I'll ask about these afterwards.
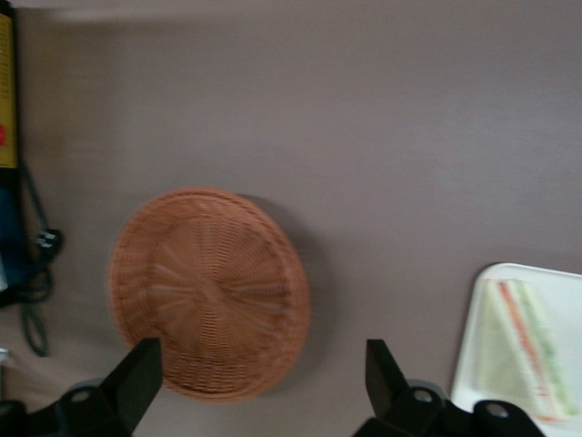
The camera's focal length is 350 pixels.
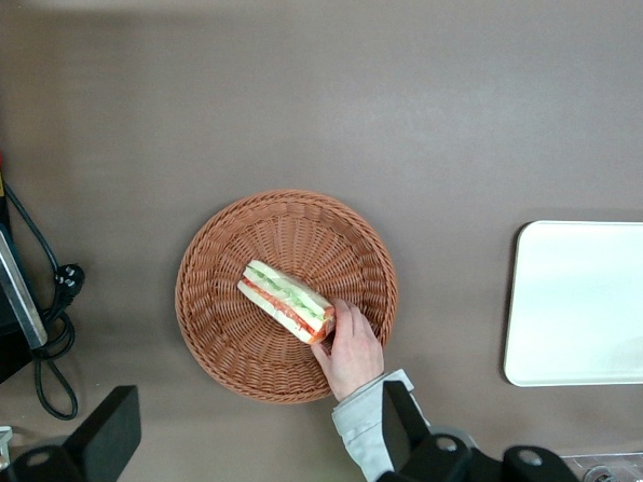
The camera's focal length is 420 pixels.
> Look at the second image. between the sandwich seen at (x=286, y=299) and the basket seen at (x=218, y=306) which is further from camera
the basket
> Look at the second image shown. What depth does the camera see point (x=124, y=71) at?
0.540 meters
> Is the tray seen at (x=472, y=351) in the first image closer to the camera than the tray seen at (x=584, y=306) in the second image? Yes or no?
yes
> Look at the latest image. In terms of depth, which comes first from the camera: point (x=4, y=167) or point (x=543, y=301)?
point (x=4, y=167)
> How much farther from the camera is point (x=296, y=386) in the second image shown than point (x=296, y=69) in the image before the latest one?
0.125 meters
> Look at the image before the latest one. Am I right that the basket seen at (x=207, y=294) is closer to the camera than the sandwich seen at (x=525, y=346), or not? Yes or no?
no
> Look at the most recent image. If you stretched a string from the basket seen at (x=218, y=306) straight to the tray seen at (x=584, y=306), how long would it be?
0.561 meters
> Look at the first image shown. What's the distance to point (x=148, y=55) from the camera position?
0.510 meters
